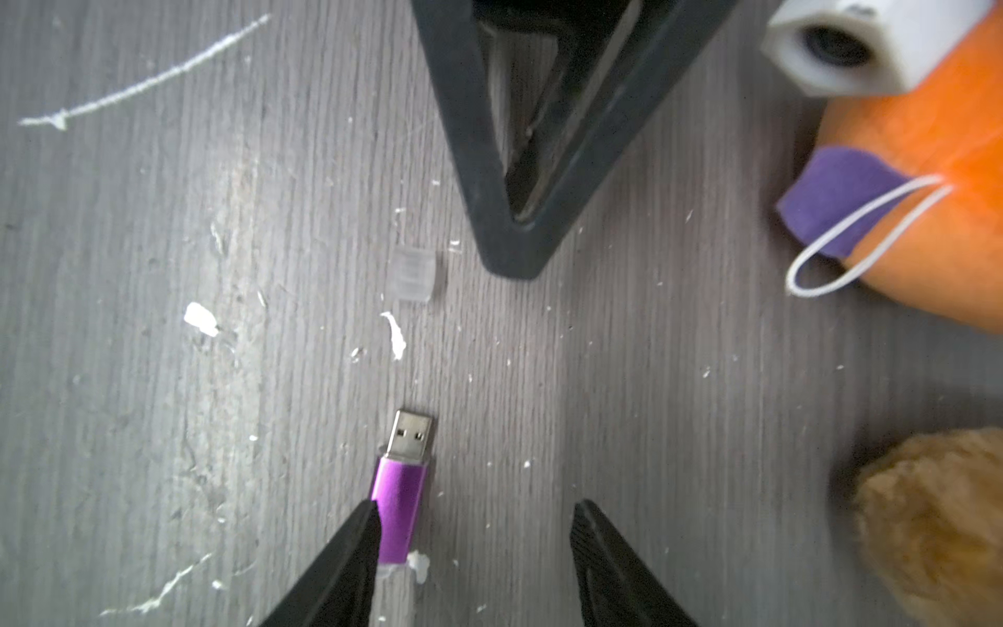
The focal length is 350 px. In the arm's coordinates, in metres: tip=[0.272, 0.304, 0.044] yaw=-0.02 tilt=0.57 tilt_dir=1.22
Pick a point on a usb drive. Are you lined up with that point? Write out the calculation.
Usb drive: at (402, 466)
Going straight down, the gripper lands at: (467, 475)
Gap right in the image ≈ -0.022 m
Gap up in the image ≈ 0.007 m
Image right, in the arm's axes = (cos(yaw), sin(yaw)) = (cos(-0.02), sin(-0.02)) = (1.000, -0.020)
Image up, in the arm's axes = (-sin(yaw), cos(yaw)) = (0.020, 1.000)
Move = gap right * image right + gap up * image up = -0.022 * (1.000, -0.020) + 0.007 * (0.020, 1.000) = (-0.022, 0.007) m
Goal = tip + move = (0.272, 0.304) + (-0.022, 0.007) = (0.250, 0.311) m
Length of the move = sqrt((-0.022)^2 + 0.007^2) = 0.023 m
Lined up (within 0.02 m)? 0.023 >= 0.02, so no
